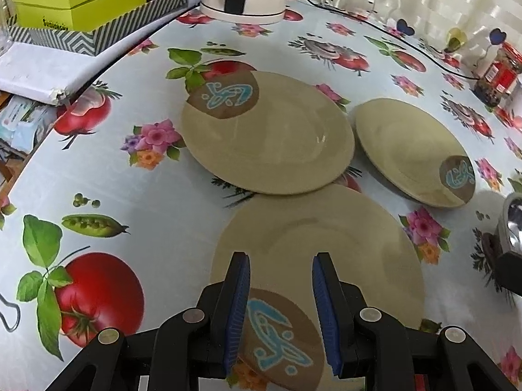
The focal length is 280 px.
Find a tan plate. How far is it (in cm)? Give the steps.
Position in the image: (266, 132)
Endpoints: (185, 103), (349, 163)
Apparent size = √((349 − 185)² + (163 − 103)²) = 175 px
True size ≈ 14.6 cm
Distance from the camera = focal length × true size ÷ apparent size = 280 × 14.6 ÷ 175 = 23.4 cm
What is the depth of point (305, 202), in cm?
20.3
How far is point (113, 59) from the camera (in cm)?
30.0
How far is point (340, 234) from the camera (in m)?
0.20
